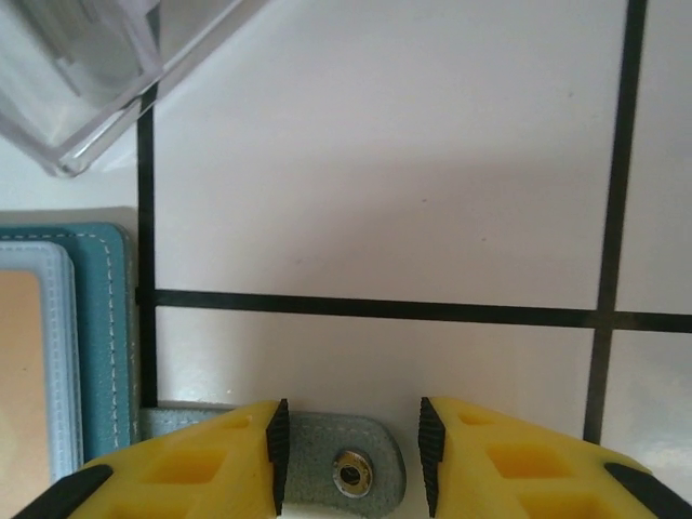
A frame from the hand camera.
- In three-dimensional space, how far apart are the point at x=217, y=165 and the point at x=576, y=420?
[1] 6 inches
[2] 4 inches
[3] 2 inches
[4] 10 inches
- 2
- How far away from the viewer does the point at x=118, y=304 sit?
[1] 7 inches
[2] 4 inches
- 2
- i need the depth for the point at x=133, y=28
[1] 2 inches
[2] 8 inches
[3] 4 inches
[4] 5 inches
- 3
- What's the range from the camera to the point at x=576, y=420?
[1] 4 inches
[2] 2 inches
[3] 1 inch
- 1
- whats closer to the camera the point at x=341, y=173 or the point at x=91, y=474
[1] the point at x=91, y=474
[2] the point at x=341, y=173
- 1
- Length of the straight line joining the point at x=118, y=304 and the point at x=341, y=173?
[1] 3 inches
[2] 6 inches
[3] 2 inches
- 3
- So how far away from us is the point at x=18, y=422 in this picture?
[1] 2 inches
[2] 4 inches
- 2
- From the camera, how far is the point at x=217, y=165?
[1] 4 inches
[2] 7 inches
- 1
